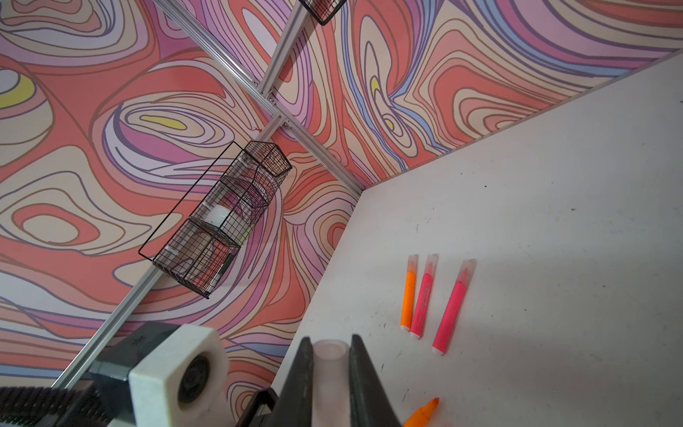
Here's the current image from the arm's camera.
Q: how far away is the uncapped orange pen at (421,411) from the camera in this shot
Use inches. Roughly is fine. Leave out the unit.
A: 12
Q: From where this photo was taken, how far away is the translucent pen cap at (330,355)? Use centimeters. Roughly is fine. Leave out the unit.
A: 8
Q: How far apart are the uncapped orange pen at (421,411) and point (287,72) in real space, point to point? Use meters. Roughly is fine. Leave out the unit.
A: 0.76
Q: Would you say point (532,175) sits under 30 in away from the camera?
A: Yes
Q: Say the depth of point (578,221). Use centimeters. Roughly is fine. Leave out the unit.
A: 30
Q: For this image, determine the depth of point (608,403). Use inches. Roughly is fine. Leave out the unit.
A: 8
